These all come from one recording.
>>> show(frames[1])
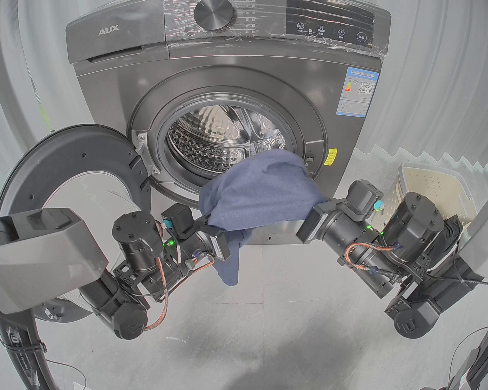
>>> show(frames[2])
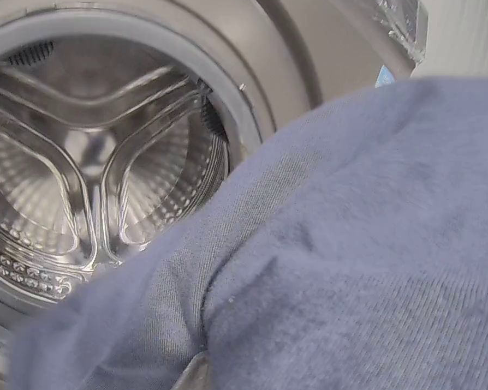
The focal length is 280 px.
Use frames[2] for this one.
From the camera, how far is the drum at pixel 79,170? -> 43.6 cm.
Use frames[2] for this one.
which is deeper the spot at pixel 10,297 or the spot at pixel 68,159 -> The spot at pixel 68,159.
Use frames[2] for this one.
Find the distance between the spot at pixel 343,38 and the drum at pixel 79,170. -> 43.5 cm.
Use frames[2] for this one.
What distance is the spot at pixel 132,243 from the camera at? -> 54.1 cm.
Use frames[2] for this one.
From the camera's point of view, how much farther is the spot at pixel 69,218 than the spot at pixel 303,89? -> 20.3 cm.
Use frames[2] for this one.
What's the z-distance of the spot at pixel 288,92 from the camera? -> 25.4 cm.
